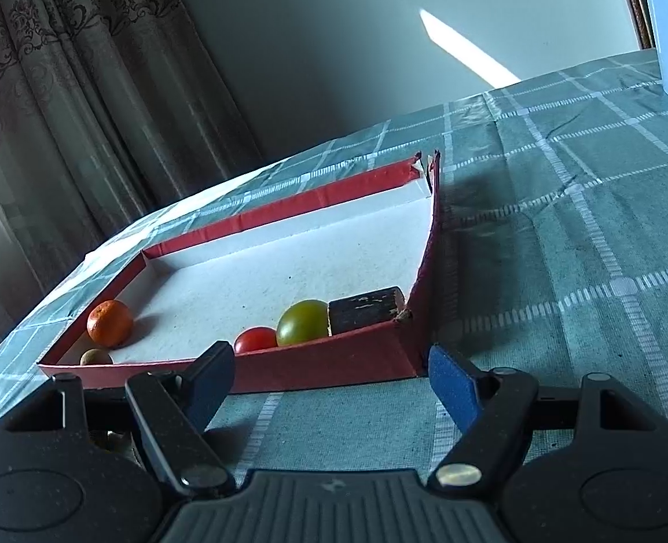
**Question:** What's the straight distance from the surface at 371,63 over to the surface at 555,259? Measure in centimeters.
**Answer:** Roughly 104.8 cm.

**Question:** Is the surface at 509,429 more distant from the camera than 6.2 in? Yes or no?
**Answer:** No

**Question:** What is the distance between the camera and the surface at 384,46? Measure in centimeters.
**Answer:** Estimated at 104.7 cm.

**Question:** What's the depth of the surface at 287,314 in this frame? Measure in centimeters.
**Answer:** It's about 22.4 cm away.

